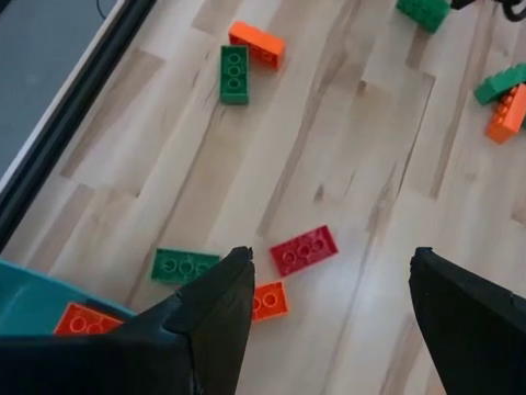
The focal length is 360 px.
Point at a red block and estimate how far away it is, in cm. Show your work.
Position in the image: (309, 248)
Opposite edges: (275, 263), (332, 238)
Span in pixels = √((332 − 275)² + (263 − 238)²) = 62 px
Physical span ≈ 6.4 cm
Distance = focal length × physical span / span in pixels = 360 × 6.4 / 62 = 37.2 cm
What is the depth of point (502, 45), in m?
0.465
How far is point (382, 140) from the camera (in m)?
0.418
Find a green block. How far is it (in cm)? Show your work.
Position in the image: (233, 53)
Opposite edges: (220, 75), (248, 75)
Span in pixels = 248 − 220 = 28 px
Physical span ≈ 3.1 cm
Distance = focal length × physical span / span in pixels = 360 × 3.1 / 28 = 39.9 cm
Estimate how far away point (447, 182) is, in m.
0.411
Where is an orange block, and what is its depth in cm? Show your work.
Position in the image: (511, 110)
Opposite edges: (497, 141), (523, 83)
Span in pixels = √((523 − 497)² + (141 − 83)²) = 64 px
Physical span ≈ 7.2 cm
Distance = focal length × physical span / span in pixels = 360 × 7.2 / 64 = 40.5 cm
